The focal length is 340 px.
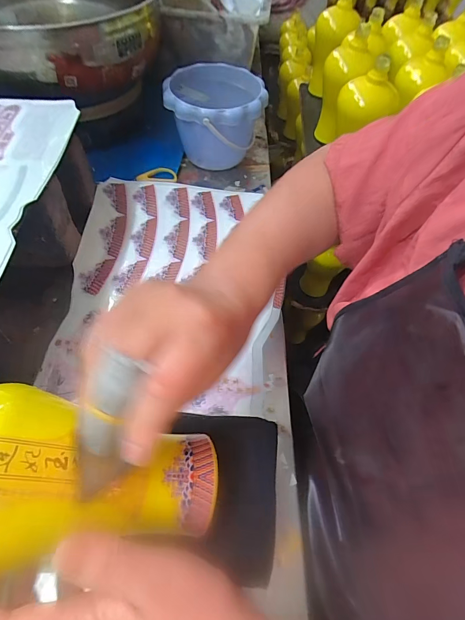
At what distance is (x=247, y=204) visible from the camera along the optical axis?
556 millimetres

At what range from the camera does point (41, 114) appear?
40.9 cm

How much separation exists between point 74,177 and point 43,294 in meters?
0.152

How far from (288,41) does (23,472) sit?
1890 millimetres

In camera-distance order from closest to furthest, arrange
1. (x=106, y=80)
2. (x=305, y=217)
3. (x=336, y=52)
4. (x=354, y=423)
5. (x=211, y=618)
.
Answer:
(x=211, y=618) < (x=354, y=423) < (x=305, y=217) < (x=106, y=80) < (x=336, y=52)

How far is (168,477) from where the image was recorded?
22.3 centimetres

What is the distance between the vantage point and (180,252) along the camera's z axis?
482 mm

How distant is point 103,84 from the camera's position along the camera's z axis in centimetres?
47.4

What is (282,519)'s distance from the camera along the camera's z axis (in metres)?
0.316

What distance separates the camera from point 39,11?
0.558 m

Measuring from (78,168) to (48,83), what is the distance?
0.123 meters

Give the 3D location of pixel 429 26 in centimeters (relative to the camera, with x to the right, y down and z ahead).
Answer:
(41.8, -60.3, 72.8)

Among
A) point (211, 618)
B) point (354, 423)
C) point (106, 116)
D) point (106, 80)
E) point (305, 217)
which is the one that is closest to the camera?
point (211, 618)

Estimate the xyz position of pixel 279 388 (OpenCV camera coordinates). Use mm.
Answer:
(52, 87, 383)

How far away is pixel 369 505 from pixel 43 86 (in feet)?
1.894

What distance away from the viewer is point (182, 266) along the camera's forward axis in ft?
1.531

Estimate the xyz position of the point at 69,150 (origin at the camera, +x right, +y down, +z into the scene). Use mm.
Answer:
(-196, -193, 413)

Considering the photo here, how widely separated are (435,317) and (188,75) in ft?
1.847

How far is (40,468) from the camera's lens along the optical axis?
183 millimetres

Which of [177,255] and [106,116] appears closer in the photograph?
[177,255]

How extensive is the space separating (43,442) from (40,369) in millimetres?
215

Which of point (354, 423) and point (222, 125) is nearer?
point (354, 423)

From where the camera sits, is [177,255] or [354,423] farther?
[177,255]
